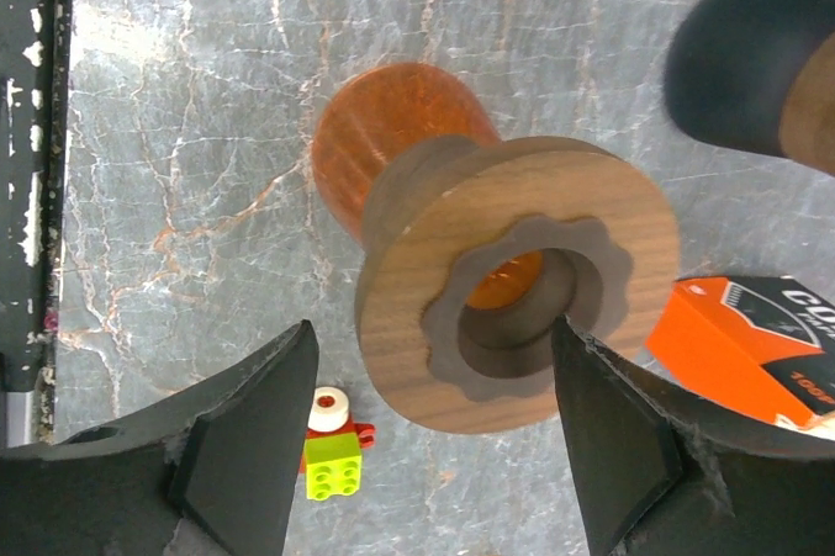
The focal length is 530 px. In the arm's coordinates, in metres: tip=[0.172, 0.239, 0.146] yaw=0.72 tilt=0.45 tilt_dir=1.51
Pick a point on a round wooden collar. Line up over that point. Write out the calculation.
Round wooden collar: pixel (549, 178)
Going straight down, the gripper lands at: (434, 332)
Offset right in the picture ~ 0.030 m
Offset up in the picture ~ 0.043 m
Picture right, in the arm's axes = (cos(yaw), sin(yaw)) = (cos(0.72), sin(0.72)) = (0.752, 0.659)
Picture up, in the arm's axes = (-sin(yaw), cos(yaw)) = (-0.659, 0.752)
Move = offset right * picture right + offset up * picture up = 0.030 * (0.752, 0.659) + 0.043 * (-0.659, 0.752) = (-0.006, 0.052) m
Goal = tip + move = (0.172, 0.239) + (-0.006, 0.052) = (0.166, 0.291) m
Length of the move = sqrt((-0.006)**2 + 0.052**2) = 0.052 m
Already lined up (within 0.02 m)? 0.052 >= 0.02, so no
